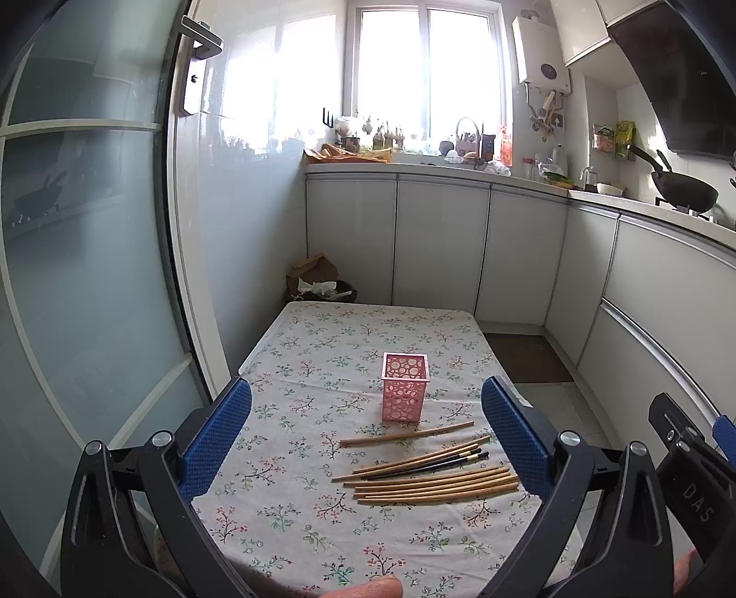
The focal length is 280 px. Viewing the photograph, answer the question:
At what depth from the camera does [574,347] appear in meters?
0.94

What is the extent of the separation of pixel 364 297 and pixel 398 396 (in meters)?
0.89

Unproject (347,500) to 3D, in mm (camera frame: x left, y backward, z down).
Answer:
(28, -314, 268)

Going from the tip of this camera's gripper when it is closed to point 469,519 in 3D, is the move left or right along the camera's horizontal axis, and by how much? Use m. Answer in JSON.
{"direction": "right", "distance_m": 0.135}

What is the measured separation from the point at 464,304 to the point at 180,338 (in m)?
1.15

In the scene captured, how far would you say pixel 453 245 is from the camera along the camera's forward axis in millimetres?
1156

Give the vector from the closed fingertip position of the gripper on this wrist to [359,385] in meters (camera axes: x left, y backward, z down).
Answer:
(0.016, -0.418, 0.132)

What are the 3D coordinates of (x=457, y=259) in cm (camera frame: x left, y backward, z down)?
(-38.3, -117.7, -18.3)

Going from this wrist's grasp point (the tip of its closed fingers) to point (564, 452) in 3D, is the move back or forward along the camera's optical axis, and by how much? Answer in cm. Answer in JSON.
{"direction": "back", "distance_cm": 7.5}

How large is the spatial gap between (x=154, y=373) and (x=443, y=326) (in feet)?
2.25

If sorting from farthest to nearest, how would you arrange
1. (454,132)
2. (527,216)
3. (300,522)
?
(454,132) > (527,216) > (300,522)

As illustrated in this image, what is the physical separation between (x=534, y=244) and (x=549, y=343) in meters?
0.51

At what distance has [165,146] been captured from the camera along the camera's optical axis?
0.876ft

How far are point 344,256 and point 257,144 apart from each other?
63.9cm

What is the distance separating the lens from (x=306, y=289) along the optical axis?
3.383 ft

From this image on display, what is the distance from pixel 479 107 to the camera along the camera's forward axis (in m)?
1.40

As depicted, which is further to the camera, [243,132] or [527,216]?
[527,216]

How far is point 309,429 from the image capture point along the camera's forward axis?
435 millimetres

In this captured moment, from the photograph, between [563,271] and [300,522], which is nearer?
[300,522]

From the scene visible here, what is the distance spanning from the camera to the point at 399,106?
4.890ft

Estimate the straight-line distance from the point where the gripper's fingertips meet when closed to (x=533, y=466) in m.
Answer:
0.09

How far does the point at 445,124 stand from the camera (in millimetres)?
1490

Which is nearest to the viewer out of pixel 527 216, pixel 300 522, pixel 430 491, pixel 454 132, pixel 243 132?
pixel 300 522

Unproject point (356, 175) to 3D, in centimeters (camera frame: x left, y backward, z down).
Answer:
(4.7, -109.4, -51.9)

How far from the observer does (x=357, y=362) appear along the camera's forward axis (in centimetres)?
62.3

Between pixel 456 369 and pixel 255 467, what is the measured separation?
45.3cm

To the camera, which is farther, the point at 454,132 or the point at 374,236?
the point at 454,132
